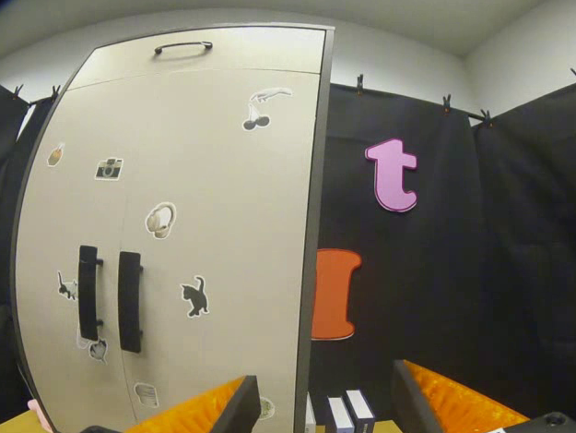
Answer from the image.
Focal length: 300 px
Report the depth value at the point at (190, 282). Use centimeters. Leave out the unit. 37.6
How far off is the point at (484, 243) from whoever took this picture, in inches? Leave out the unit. 37.2
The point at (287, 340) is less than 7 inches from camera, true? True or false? false
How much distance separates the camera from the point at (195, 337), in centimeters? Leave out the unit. 36.2
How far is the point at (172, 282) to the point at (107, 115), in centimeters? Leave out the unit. 35.3
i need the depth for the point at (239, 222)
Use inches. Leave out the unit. 15.7
